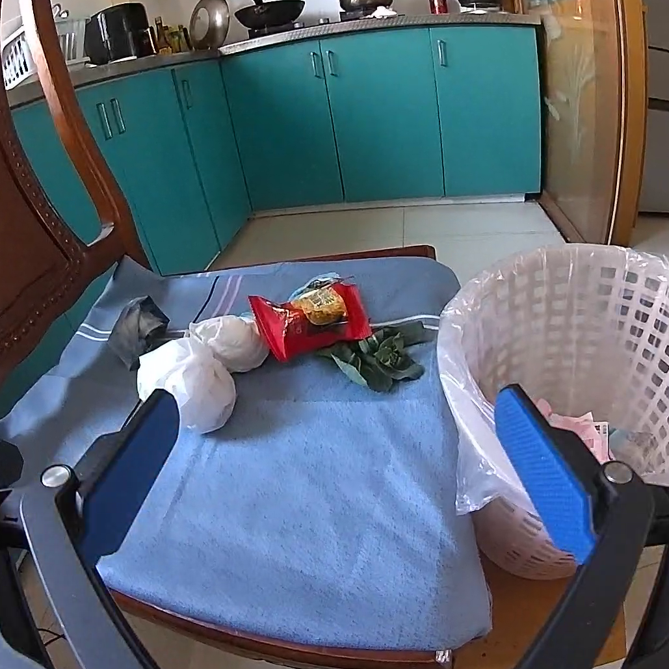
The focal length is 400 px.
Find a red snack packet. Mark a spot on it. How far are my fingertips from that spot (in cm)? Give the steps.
Where the fingertips would meet: at (343, 390), depth ≈ 12.9 cm
Red snack packet: at (325, 316), depth ≈ 31.4 cm
Ahead = object depth - fingertip depth = 31.4 - 12.9 = 18.5 cm
Right of the fingertips ≈ -1.3 cm
Down from the fingertips ≈ -0.8 cm
Straight-line distance = sqrt(ahead^2 + right^2 + down^2) = sqrt(18.5^2 + (-1.3)^2 + (-0.8)^2) = 18.6 cm
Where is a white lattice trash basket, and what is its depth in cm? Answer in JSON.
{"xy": [614, 334], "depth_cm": 33.7}
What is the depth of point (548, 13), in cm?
107.0
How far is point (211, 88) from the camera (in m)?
1.352
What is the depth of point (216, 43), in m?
1.499
